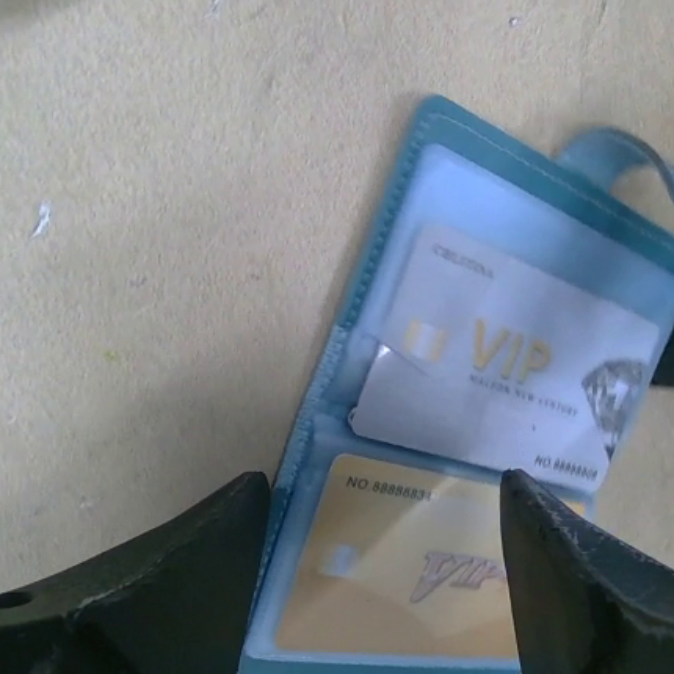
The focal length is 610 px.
Prompt: Tearing strips off a print of this image starting at its top, which of the pale white credit card at (505,369) or the gold card at (400,576) is torn away first?
Response: The pale white credit card.

Prompt: To correct an aim that landed on the gold card at (400,576) when the blue wallet was the target, which way in the image should it move, right or left?
Response: Right.

Prompt: Which way should a virtual pan shift the view, right or left, so that the blue wallet drifts toward the centre?
Response: Right.

Prompt: After mirroring the image left-to-right, which would appear higher, the gold card at (400,576) or the blue wallet?
Response: The blue wallet.

Prompt: Would cropping away the left half of the photo leave the pale white credit card at (505,369) in it?
Response: Yes.

Prompt: If a pointer landed on the gold card at (400,576) when it was meant for the pale white credit card at (505,369), which direction would correct it, right or left?
Response: Right.

